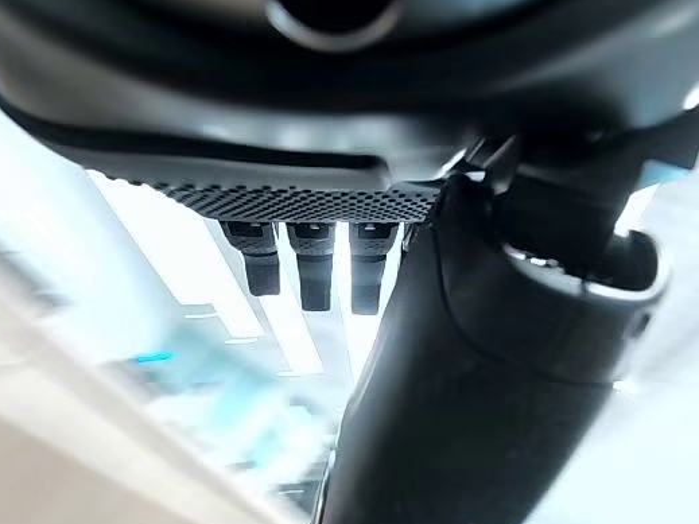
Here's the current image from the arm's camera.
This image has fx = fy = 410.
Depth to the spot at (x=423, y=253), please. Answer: ~6.4 centimeters
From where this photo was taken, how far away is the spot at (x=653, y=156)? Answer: ~5.2 centimeters
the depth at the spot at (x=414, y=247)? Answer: ~6.7 centimeters
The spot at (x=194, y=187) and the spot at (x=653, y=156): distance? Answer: ~7.0 centimeters
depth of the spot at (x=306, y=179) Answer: ~6.6 centimeters
